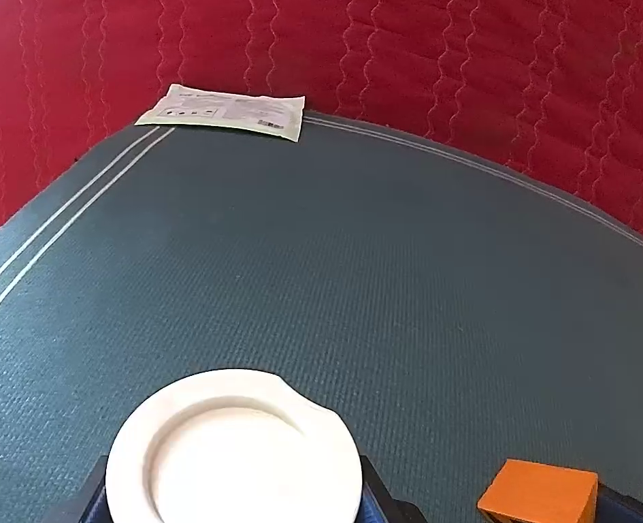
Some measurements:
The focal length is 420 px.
- Depth of the spot at pixel (x=157, y=352) from the viewer? Use a full sentence.
- The spot at pixel (x=157, y=352) sits 6.0 inches from the camera.
- quick q: the white printed paper sheet at (x=225, y=109) under 9 inches from the cam? True or false?
- False
- What's the distance from my viewpoint to the dark green bench at (x=303, y=283)? Use a full sentence.
- The dark green bench at (x=303, y=283) sits 8.0 inches from the camera.
- Please report the distance between the lens and the red quilted cloth at (x=371, y=11). Use a full sentence.
- The red quilted cloth at (x=371, y=11) appears at a camera distance of 15.0 inches.
- what is distance of the spot at pixel (x=28, y=197) to the camera
Use a full sentence.
- The spot at pixel (x=28, y=197) is at a depth of 20.1 inches.
- What is the distance between the red quilted cloth at (x=371, y=11) and the dark green bench at (x=303, y=283), measured point to point? Use a full sentence.
- The actual distance between the red quilted cloth at (x=371, y=11) and the dark green bench at (x=303, y=283) is close to 13.1 inches.
